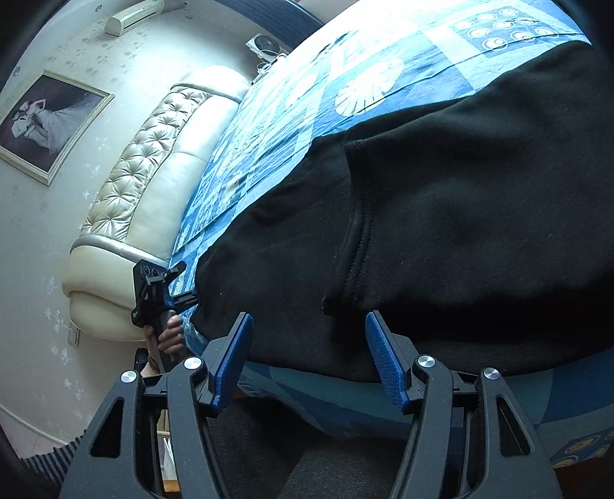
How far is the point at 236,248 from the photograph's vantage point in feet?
0.971

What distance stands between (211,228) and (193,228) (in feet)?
0.906

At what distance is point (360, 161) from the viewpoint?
0.154 m

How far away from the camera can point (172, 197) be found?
1024 mm

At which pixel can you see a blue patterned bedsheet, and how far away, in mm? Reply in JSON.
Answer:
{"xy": [345, 77], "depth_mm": 324}

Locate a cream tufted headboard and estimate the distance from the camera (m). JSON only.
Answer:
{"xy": [146, 184], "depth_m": 0.972}

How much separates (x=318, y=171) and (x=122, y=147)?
1.661 metres

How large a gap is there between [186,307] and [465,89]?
0.538 meters

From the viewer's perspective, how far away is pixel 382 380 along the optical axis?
87 mm

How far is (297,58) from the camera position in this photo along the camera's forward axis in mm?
816

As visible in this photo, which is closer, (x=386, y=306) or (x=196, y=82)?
(x=386, y=306)

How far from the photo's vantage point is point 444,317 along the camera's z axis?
9.5 cm

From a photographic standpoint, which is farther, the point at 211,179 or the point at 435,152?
the point at 211,179

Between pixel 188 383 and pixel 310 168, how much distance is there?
0.231 metres

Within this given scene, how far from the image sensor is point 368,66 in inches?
11.00

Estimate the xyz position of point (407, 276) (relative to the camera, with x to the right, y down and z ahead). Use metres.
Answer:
(0.049, 0.010, 0.112)

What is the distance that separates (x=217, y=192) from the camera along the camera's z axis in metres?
0.699

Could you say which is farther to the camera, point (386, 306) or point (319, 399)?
point (319, 399)

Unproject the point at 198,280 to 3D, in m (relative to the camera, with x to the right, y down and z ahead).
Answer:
(-0.186, 0.039, 0.361)
